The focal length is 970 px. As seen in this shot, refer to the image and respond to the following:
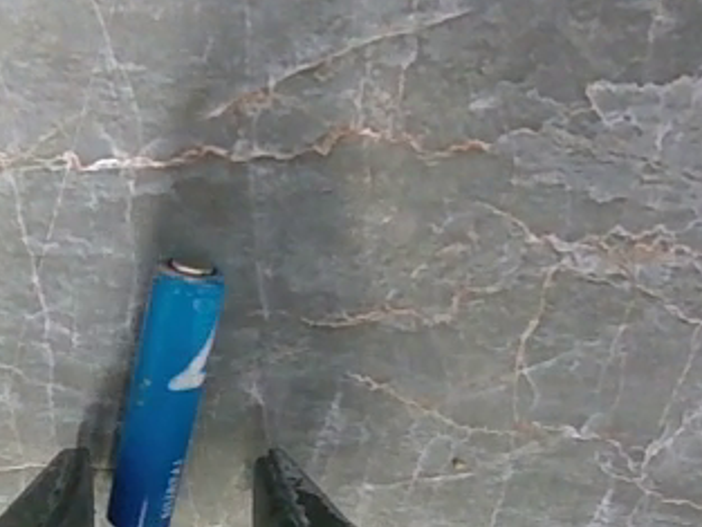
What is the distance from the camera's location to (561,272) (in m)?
0.148

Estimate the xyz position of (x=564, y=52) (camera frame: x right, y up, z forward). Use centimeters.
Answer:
(2.7, 2.7, 13.8)

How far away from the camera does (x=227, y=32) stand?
0.426 feet

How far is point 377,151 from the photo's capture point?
13.8cm

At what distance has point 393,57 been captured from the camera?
13.4 cm

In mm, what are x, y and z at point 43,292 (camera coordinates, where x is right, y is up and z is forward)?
(-45, -4, 137)

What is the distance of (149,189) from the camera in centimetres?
13.5

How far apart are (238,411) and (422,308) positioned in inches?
1.24

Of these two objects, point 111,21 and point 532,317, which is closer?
point 111,21

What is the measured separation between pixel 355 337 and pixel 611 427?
0.142 ft

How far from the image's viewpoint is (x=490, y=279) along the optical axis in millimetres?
146

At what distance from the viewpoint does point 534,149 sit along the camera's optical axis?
141 millimetres

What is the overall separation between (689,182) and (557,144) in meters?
0.020

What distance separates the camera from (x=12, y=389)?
0.461ft

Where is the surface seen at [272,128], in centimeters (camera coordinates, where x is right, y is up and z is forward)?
(-1.1, 1.8, 13.5)

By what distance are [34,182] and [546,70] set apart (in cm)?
7.1

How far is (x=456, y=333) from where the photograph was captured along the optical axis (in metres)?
0.148

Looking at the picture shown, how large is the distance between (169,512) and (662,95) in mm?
92

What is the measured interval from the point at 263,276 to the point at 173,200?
0.017m
